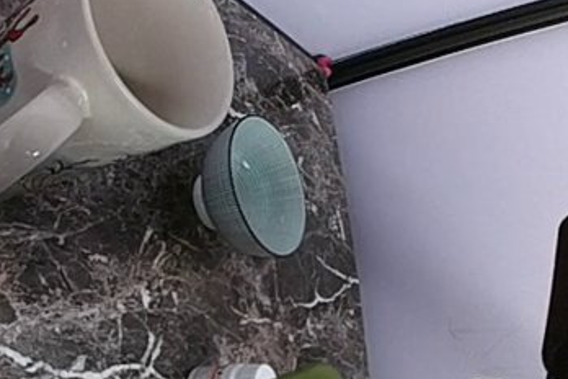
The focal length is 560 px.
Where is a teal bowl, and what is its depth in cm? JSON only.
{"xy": [239, 211], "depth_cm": 38.1}
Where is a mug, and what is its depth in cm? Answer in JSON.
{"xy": [108, 69], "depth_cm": 17.7}
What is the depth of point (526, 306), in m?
0.657
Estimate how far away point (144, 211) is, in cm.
38.9
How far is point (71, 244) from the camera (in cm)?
32.6
